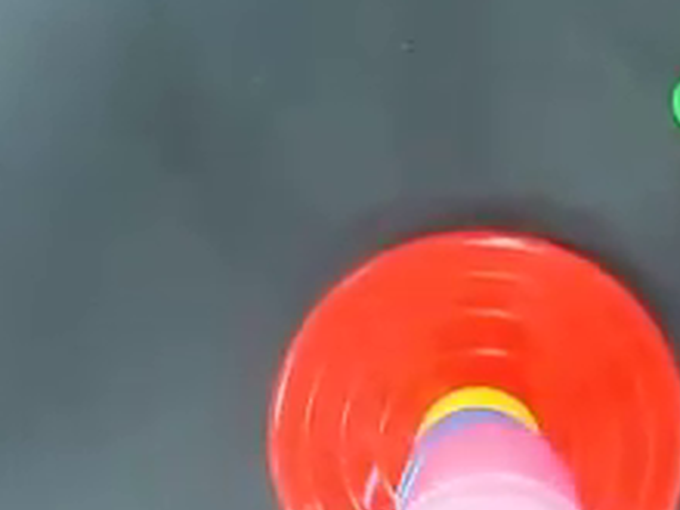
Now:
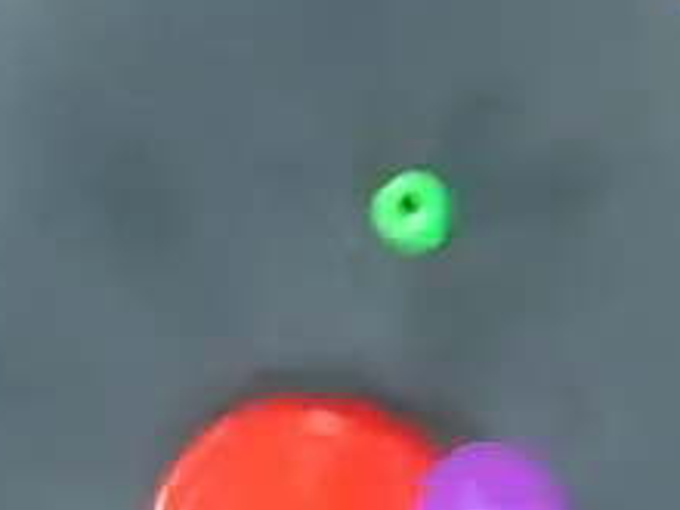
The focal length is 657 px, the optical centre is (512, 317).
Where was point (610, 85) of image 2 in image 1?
out of view
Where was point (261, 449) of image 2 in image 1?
[481, 269]
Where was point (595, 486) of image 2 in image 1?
out of view
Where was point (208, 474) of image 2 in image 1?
[401, 282]
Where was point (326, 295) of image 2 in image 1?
[589, 141]
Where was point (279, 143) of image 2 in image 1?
out of view
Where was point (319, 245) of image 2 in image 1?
[595, 93]
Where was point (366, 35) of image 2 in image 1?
out of view
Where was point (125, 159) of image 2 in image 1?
out of view
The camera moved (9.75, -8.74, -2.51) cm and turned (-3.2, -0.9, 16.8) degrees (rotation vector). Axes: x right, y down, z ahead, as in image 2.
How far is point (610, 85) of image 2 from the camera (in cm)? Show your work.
In image 1: out of view, so can't triangulate
Depth by eye ≈ 29.4 cm
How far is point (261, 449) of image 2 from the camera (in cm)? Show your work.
In image 1: (481, 269)
Lens distortion: too large to triangulate
Depth by eye ≈ 27.3 cm
